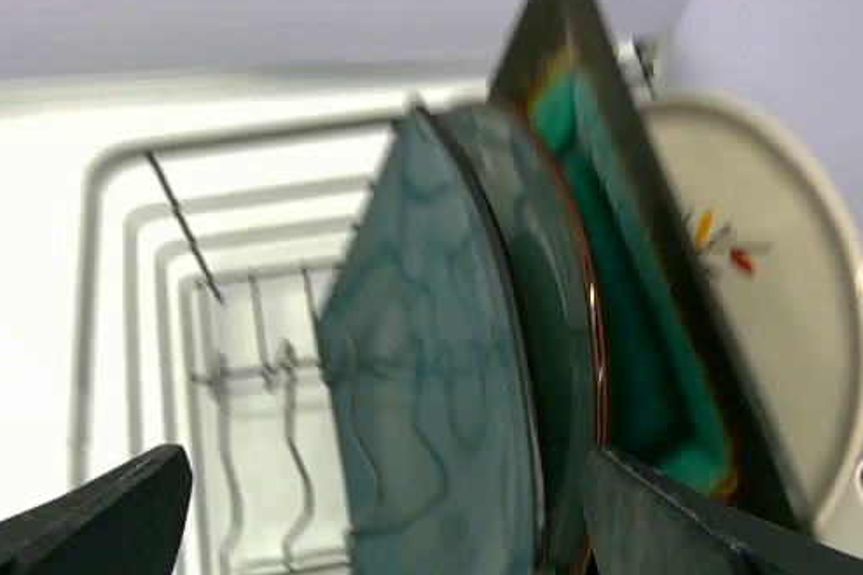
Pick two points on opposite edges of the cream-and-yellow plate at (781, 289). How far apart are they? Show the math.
Real size ≈ 13.1 cm
Opposite edges: (720, 94), (859, 456)
Apparent size = √((859 − 720)² + (456 − 94)²) = 388 px
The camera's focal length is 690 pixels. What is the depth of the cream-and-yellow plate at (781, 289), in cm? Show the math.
Depth = focal length × real size / apparent size = 690 × 13.1 / 388 = 23.3 cm
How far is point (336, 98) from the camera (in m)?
0.486
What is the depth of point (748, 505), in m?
0.173
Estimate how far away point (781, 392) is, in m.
0.226
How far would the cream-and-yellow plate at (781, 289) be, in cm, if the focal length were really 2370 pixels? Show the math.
Depth = focal length × real size / apparent size = 2370 × 13.1 / 388 = 80.0 cm
